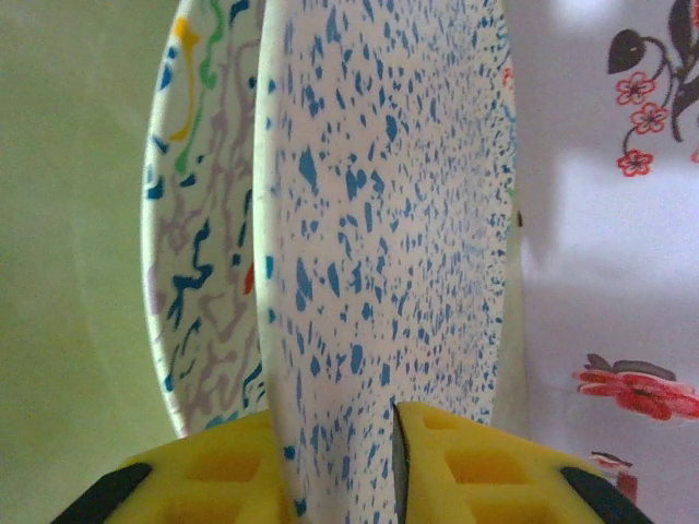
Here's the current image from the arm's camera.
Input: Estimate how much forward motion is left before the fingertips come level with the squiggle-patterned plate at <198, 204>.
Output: 1.5cm
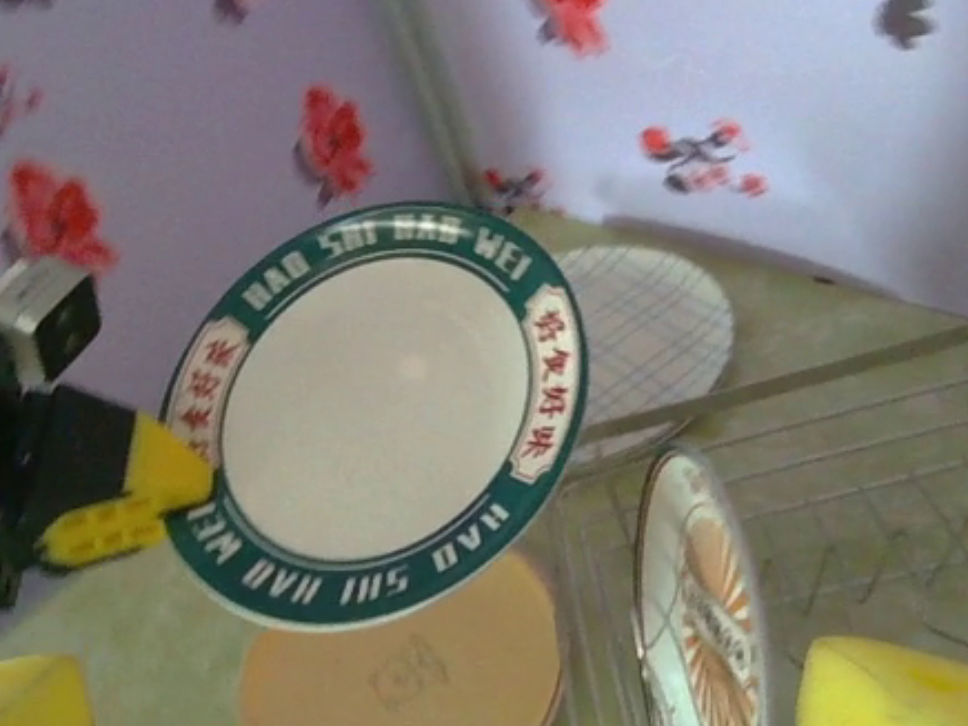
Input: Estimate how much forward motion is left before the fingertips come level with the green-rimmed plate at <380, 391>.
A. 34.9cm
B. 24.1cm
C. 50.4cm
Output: B
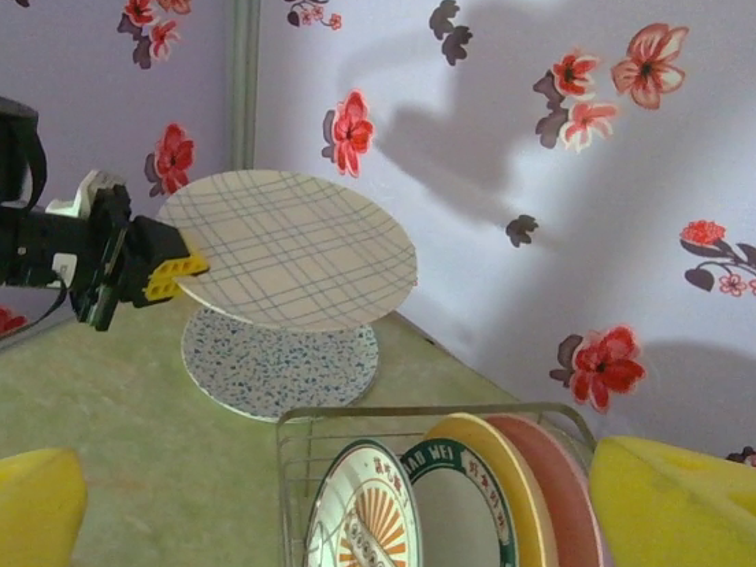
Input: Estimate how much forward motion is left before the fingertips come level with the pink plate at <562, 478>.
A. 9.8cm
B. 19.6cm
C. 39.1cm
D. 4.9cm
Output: B
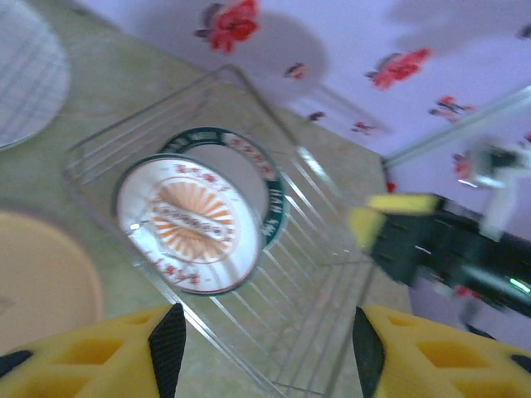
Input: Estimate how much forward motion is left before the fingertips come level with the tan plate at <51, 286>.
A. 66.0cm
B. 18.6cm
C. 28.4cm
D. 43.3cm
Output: B
